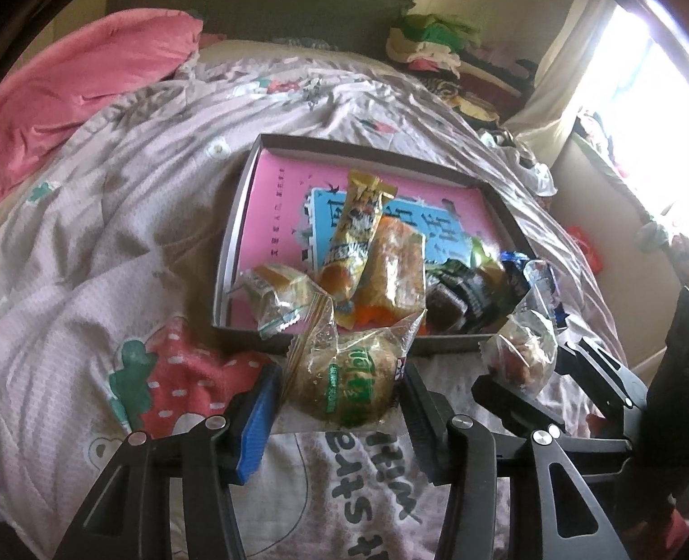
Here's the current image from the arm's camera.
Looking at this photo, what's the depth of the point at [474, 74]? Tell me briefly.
Around 1194 mm.
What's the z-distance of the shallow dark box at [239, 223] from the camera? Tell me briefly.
210 mm or so.
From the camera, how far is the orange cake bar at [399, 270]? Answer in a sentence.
Its depth is about 195 mm.
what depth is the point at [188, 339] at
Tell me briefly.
137 mm.
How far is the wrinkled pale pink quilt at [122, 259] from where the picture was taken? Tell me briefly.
165 mm, roughly.
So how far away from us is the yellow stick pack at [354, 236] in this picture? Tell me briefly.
Roughly 186 mm from the viewpoint.
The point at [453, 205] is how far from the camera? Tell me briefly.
Roughly 315 mm from the viewpoint.
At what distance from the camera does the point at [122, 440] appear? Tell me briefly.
About 99 mm.
